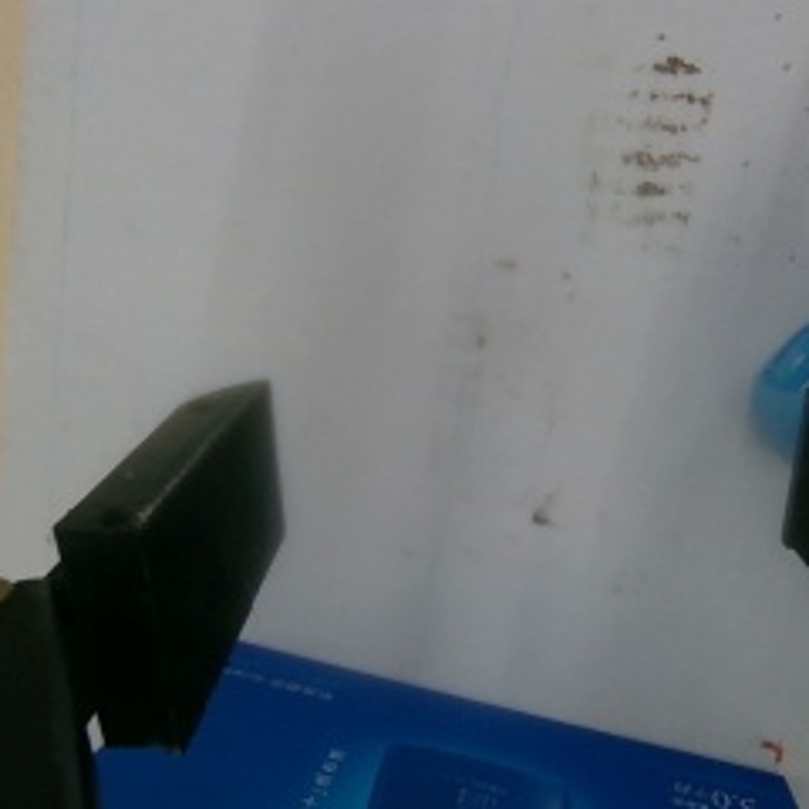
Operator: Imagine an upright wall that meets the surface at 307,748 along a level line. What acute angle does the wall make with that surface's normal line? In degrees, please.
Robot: Roughly 90°
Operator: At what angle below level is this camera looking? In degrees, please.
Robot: Roughly 76°
